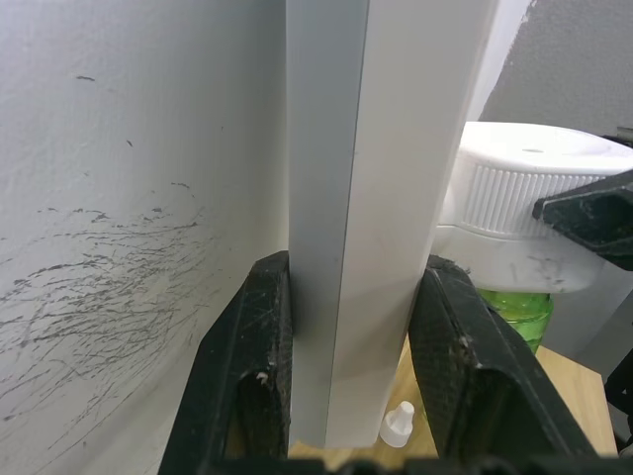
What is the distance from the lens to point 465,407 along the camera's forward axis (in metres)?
0.063

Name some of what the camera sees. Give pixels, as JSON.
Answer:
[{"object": "green liquid bottle", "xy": [515, 308]}]

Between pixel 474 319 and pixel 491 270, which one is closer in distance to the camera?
pixel 474 319

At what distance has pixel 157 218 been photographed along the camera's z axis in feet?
0.379

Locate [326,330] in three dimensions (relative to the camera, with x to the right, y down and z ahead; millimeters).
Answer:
(3, 21, 85)

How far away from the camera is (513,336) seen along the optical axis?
0.064m

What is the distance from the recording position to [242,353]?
0.063m

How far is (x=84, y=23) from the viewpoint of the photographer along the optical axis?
2.98 inches

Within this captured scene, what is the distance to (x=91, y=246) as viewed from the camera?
0.317 feet

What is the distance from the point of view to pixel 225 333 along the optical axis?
0.067 metres

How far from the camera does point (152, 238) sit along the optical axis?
11.7 centimetres

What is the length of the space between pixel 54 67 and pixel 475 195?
0.328ft

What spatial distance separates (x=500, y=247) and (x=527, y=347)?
5.1 centimetres

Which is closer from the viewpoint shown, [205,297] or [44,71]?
[44,71]

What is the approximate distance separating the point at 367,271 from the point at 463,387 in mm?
26

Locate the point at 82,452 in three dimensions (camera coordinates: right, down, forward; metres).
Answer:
(-0.076, 0.073, 0.128)

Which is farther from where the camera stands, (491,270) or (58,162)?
(491,270)
